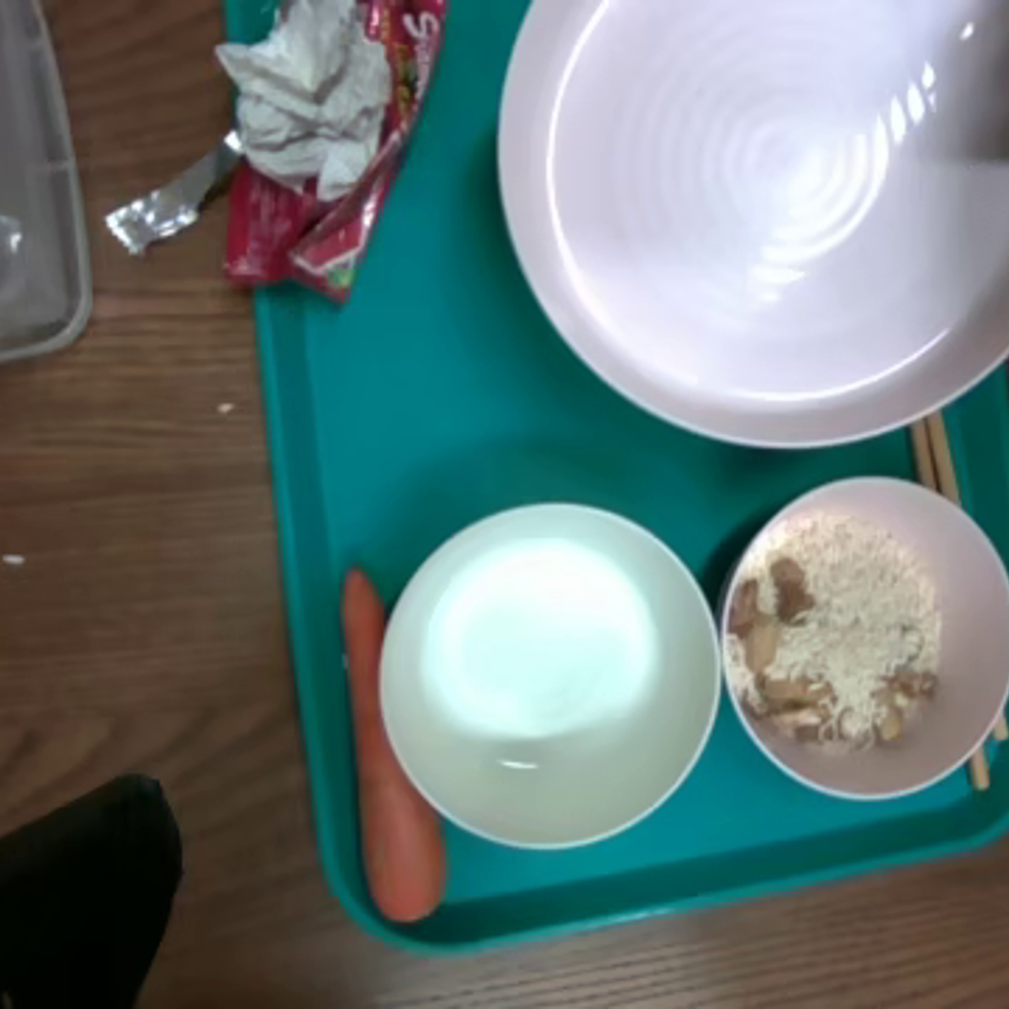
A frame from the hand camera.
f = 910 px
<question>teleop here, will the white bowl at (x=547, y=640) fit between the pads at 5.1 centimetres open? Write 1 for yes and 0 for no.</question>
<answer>0</answer>
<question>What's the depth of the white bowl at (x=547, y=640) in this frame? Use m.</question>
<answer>0.358 metres.</answer>
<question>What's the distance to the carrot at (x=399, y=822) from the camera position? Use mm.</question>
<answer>327 millimetres.</answer>
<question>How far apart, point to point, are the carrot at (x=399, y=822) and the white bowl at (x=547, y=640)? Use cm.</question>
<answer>8.6 centimetres.</answer>
